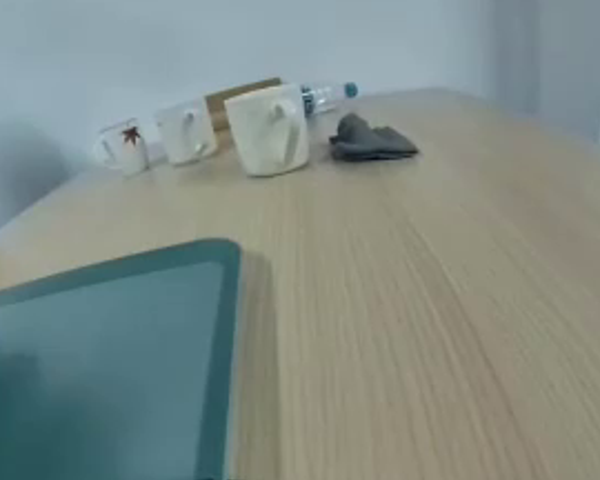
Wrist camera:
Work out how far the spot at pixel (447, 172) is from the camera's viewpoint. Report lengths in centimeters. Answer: Approx. 32.1 centimeters.
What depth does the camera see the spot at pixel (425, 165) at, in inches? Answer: Approx. 13.5 inches.
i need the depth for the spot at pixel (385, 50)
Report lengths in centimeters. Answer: Approx. 83.6 centimeters.
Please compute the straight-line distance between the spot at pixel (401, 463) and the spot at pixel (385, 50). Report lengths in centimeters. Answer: Approx. 94.2 centimeters.
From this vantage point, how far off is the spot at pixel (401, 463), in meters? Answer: Approx. 0.096 meters.
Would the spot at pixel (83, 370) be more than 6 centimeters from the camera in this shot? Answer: Yes.
